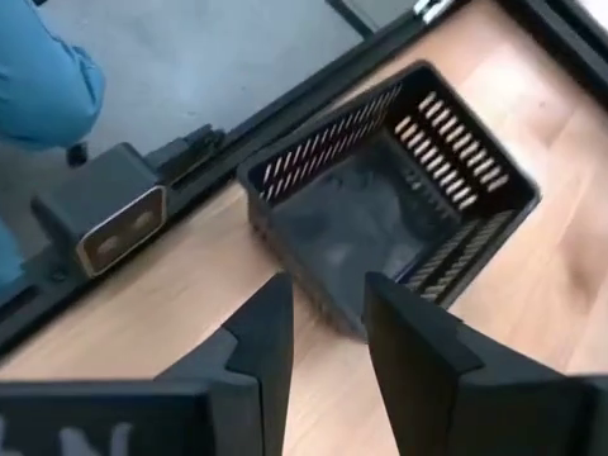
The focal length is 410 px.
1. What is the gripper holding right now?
Nothing; its jaws are open and empty.
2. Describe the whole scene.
An open black gripper points at an empty black plastic basket with slotted sides, which sits on a light wood-look surface. A dark rail with a boxy device attached runs along the edge of the surface. Beyond it are a grey floor and something blue at the left.
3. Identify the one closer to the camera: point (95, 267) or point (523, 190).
point (95, 267)
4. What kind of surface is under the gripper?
It is a light brown, wood-look surface with a dark rail along one side.
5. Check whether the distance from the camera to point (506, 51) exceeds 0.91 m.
nope
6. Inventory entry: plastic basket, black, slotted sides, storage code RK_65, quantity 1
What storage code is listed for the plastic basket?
RK_65
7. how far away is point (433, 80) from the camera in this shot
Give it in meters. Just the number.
0.254
